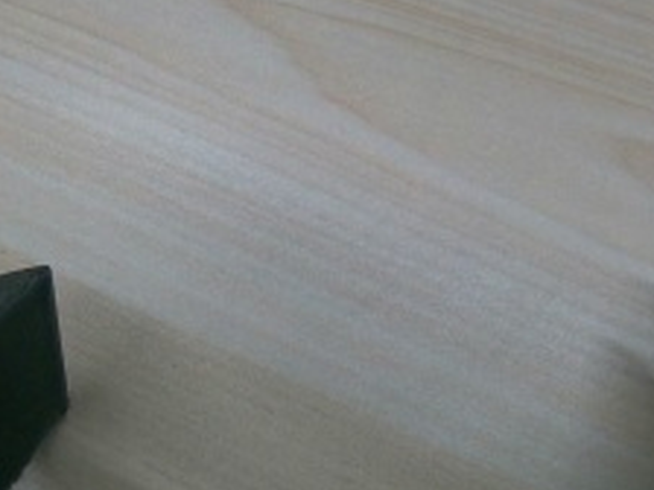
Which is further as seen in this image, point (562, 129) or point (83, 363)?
point (562, 129)

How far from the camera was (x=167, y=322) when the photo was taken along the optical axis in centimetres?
10.3

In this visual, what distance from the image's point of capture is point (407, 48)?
131 mm

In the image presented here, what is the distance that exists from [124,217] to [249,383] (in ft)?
0.125

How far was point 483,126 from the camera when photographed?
0.123 m

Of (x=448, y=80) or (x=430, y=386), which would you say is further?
(x=448, y=80)

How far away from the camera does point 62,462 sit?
0.092 m

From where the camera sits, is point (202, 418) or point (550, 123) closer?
point (202, 418)

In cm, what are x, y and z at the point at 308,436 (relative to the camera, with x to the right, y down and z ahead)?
(-0.3, 2.9, 9.5)

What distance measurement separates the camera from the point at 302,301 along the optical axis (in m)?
0.105

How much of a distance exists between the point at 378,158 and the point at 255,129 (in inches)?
0.94

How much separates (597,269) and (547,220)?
12mm

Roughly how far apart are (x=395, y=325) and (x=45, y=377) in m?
0.053

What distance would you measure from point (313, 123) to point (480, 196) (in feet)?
0.112

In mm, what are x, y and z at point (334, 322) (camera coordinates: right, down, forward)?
(1, 13, 103)

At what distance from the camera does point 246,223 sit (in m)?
0.111

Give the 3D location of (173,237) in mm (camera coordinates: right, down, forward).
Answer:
(-27, -1, 110)

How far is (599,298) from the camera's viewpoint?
107 mm

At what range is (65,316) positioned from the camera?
0.337 ft

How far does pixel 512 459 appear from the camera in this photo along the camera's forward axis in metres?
0.094
